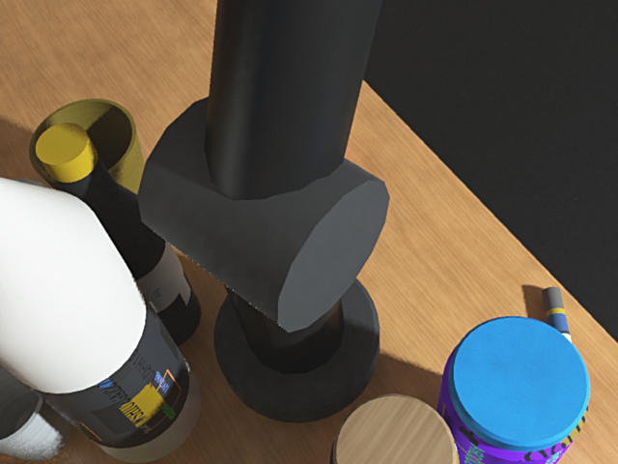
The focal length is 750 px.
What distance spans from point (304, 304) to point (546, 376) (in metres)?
0.14

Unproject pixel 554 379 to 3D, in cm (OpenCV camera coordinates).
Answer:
(13.5, 8.1, 40.9)

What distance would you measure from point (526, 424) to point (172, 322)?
0.28 m

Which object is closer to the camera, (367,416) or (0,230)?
(0,230)

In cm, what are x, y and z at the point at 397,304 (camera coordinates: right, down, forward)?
(7.2, 5.9, 60.4)

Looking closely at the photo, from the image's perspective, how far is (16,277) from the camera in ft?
1.13

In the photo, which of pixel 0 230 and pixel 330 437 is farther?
pixel 330 437

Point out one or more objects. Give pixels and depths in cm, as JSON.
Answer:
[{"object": "jar", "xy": [514, 392], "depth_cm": 40.7}, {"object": "battery", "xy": [555, 310], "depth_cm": 57.4}, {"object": "cup", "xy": [37, 431], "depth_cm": 51.3}]

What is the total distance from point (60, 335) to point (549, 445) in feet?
0.86

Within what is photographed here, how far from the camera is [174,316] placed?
567 mm

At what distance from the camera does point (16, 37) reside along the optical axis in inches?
31.96

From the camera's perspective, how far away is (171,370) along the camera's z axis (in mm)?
498

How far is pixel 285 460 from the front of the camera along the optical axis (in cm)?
54.7

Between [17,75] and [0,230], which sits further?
[17,75]

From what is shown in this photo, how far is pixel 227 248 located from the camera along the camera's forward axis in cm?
38.3

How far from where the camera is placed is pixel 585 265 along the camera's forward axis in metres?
1.50

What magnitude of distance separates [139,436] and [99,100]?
0.904 feet

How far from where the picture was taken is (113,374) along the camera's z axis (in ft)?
1.41
